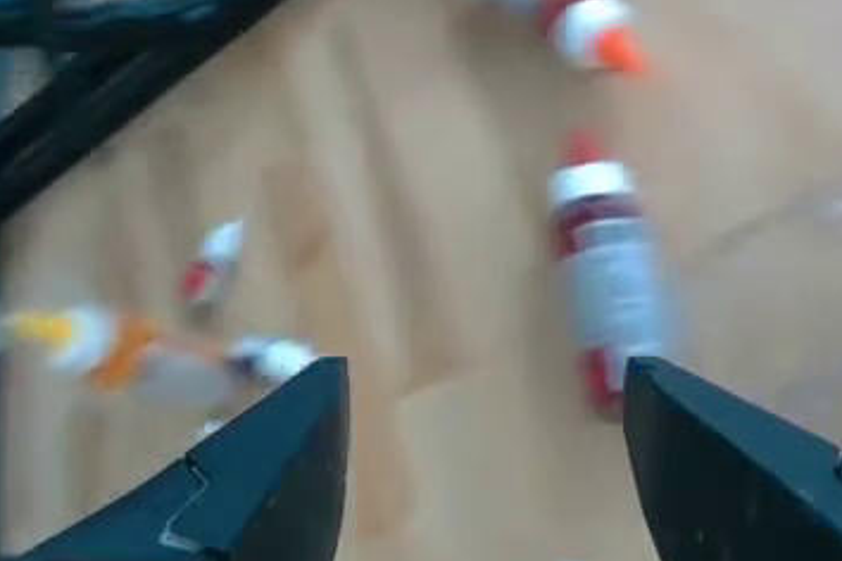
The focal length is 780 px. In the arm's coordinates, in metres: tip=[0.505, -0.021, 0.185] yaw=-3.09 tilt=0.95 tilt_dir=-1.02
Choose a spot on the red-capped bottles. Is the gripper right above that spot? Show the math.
Red-capped bottles: pixel (607, 281)
Spot straight below the gripper: (781, 529)
Error right in the image ≈ -0.037 m
Error up in the image ≈ 0.083 m
Image right, in the arm's axes = (cos(yaw), sin(yaw)) = (cos(-3.09), sin(-3.09)) = (-0.999, -0.052)
Image up, in the arm's axes = (-sin(yaw), cos(yaw)) = (0.052, -0.999)
Move = error right · image right + error up · image up = -0.037 · (-0.999, -0.052) + 0.083 · (0.052, -0.999) = (0.041, -0.081) m
New position = tip + move = (0.505, -0.021) + (0.041, -0.081) = (0.546, -0.102) m
Length of the move = √(0.041² + (-0.081)²) = 0.091 m
Lined up (within 0.02 m)? 0.091 ≥ 0.02, so no
